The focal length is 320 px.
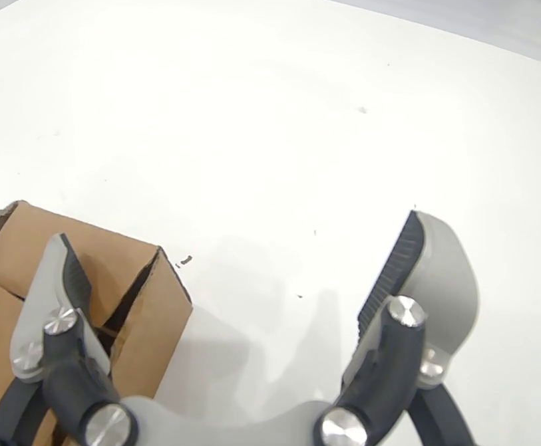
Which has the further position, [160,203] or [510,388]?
[160,203]

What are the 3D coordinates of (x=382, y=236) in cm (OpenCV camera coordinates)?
(7.9, 0.9, 23.3)

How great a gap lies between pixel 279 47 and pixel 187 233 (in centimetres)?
25.2

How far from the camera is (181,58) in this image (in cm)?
33.6

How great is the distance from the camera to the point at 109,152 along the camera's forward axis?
0.846ft

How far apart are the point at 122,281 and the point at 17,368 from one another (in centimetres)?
5.0

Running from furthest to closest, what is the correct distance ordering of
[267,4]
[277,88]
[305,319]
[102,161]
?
[267,4] → [277,88] → [102,161] → [305,319]

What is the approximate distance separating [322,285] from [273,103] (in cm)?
18.0

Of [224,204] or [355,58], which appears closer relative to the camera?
[224,204]

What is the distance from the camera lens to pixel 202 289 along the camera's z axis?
202 mm

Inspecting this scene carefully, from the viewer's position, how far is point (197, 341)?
18.5cm

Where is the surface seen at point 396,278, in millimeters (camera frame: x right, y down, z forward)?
(34, 15, 92)

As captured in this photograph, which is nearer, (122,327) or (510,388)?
(122,327)

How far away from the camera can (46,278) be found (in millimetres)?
86

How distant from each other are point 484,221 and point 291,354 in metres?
0.168

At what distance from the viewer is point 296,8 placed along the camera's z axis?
40.3 cm

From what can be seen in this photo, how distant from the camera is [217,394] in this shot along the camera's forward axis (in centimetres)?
17.2

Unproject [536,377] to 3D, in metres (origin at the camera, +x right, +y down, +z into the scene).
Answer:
(0.147, 0.085, 0.192)

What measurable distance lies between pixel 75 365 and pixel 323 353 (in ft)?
0.487

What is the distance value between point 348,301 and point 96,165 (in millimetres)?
218

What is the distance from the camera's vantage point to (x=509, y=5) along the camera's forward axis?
1.913m

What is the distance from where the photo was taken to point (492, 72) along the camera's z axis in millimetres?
346

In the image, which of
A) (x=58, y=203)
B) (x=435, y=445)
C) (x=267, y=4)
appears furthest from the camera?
(x=267, y=4)
